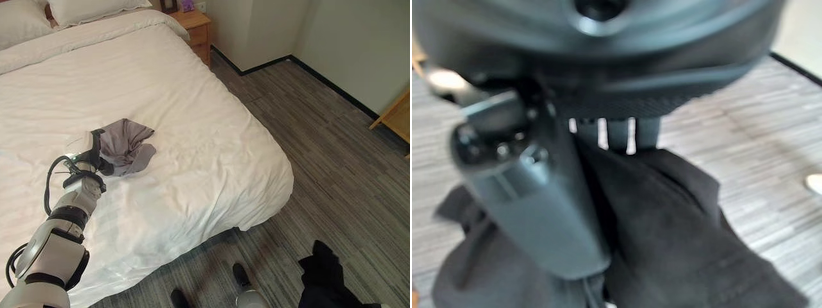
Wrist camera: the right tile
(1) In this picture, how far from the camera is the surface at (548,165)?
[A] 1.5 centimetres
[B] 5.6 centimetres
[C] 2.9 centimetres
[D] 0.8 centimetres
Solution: B
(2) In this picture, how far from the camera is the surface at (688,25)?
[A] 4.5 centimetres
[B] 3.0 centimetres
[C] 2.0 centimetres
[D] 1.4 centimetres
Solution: A
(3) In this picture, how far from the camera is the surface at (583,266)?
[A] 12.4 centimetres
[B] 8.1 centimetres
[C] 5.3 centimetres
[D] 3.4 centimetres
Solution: B
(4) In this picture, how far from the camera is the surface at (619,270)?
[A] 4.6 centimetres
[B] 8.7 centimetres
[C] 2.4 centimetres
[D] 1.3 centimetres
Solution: B
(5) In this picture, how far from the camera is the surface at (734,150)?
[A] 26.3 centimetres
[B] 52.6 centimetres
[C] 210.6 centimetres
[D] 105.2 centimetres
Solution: D
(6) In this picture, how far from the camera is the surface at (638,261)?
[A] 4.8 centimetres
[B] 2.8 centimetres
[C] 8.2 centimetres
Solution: C
